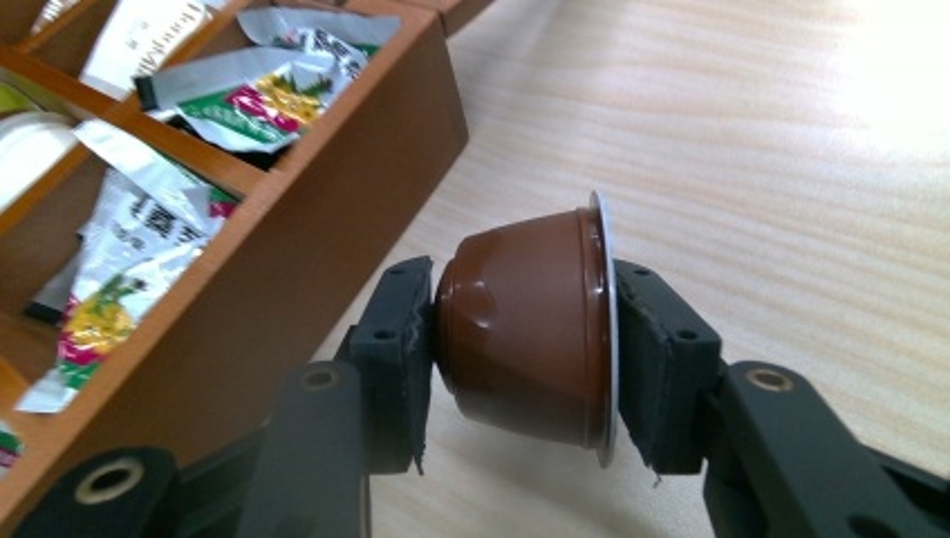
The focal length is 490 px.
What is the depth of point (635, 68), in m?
0.18
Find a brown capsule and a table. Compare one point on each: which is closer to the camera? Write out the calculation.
Brown capsule: at (527, 337), depth ≈ 8.2 cm
Table: at (785, 135), depth ≈ 15.5 cm
Compare the depths: 8.2 < 15.5
Closer to the camera: brown capsule
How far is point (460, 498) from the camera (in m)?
0.12
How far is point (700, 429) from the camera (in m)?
0.07
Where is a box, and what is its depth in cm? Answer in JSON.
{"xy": [337, 211], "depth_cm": 13.0}
